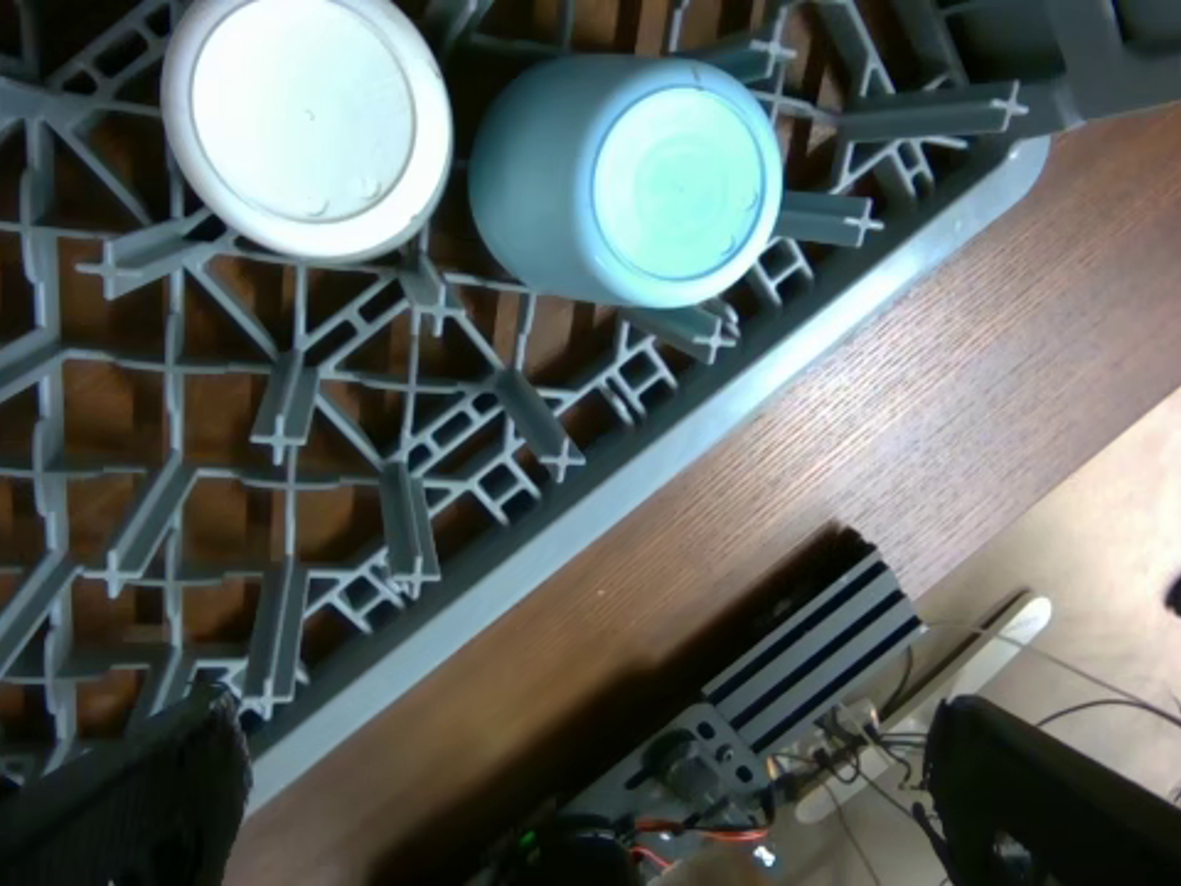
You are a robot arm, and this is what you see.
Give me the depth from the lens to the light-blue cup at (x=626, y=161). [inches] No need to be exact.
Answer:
~7 in
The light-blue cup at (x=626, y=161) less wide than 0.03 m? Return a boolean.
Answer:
False
